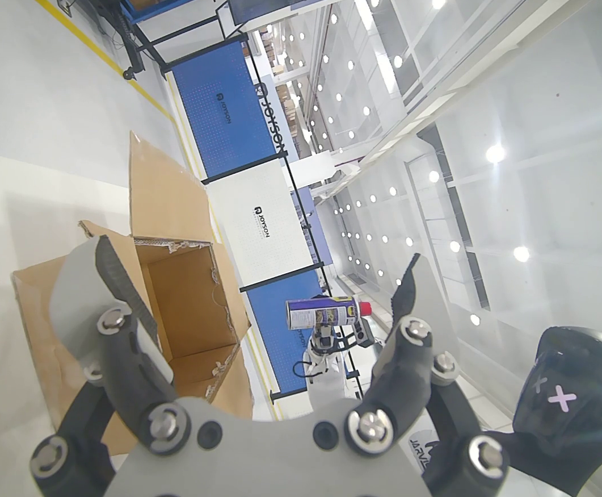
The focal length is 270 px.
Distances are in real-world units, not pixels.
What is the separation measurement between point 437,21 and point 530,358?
5478mm

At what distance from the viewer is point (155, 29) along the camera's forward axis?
262.4 centimetres

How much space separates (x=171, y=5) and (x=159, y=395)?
3.545 m

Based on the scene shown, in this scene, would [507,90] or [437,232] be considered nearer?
[507,90]

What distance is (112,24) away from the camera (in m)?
1.814

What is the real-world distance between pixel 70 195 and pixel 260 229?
2.841m

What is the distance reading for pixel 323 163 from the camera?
18.208 ft

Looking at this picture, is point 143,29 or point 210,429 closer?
point 210,429

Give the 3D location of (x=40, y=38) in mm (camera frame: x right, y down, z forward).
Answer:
(-1354, -1101, 1159)

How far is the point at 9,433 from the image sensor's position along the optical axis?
0.728 ft

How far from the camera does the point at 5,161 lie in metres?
0.292

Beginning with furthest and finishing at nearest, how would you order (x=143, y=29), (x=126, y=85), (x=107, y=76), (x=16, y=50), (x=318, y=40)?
(x=318, y=40) → (x=143, y=29) → (x=126, y=85) → (x=107, y=76) → (x=16, y=50)

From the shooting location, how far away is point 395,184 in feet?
21.277

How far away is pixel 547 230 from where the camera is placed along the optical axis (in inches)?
156.28

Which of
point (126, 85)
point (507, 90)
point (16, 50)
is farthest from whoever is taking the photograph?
point (507, 90)

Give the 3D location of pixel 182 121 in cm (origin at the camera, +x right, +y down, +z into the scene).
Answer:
(-143.2, -154.6, 312.9)

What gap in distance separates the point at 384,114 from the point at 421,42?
1.360 meters

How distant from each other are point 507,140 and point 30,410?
539.4cm

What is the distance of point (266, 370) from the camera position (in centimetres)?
346.9

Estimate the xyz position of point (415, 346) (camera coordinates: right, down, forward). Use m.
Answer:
(0.033, 0.029, 0.083)

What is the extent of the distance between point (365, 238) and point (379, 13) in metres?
4.742

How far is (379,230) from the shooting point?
289.17 inches

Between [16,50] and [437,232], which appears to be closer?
[16,50]
